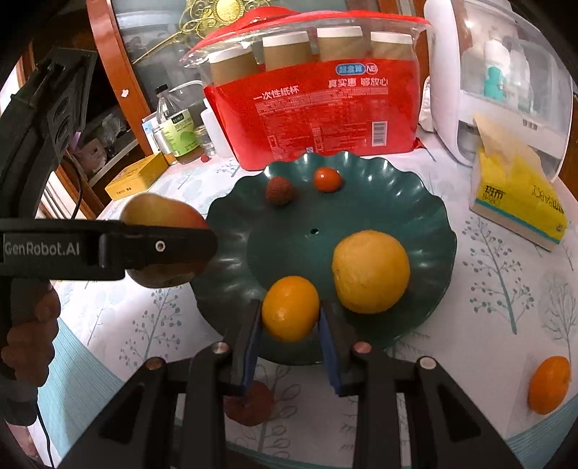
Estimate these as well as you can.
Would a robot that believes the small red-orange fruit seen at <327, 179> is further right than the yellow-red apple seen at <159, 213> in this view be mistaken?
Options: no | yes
no
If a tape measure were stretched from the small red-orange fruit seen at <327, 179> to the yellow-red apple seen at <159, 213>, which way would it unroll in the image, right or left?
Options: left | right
left
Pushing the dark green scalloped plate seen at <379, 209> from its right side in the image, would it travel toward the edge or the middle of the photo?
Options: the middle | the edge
the middle
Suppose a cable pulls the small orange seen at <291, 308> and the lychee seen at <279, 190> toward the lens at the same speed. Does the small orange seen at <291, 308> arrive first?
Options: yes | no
yes
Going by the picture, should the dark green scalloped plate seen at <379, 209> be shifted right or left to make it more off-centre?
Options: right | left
right
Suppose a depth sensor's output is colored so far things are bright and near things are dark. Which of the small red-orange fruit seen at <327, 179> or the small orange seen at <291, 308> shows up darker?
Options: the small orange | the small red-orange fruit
the small orange
